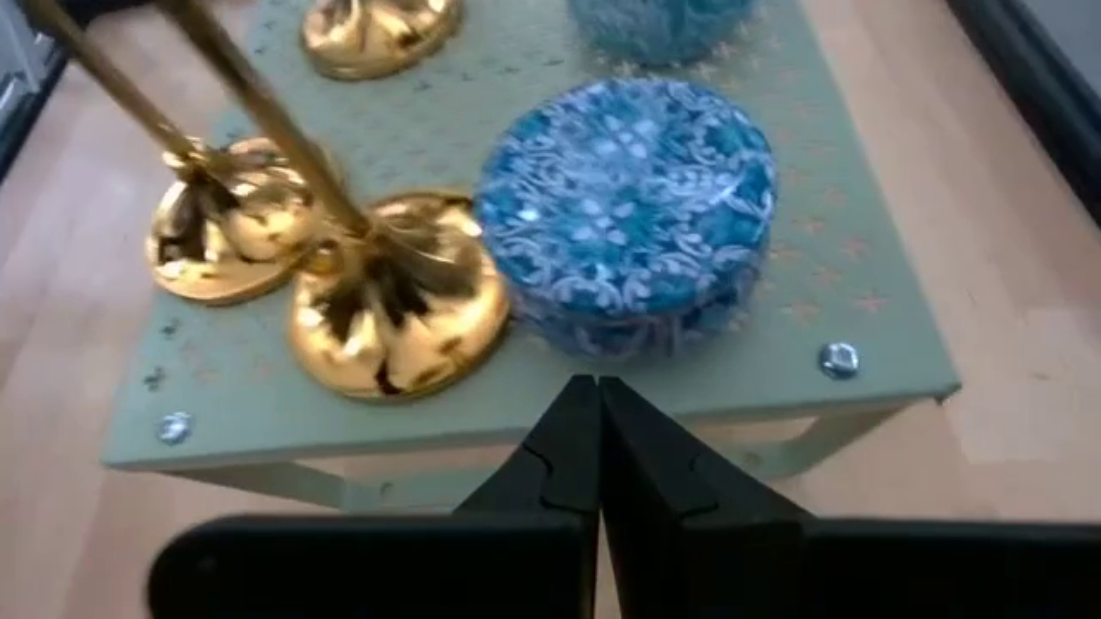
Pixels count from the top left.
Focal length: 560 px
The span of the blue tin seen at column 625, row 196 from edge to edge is 56 millimetres.
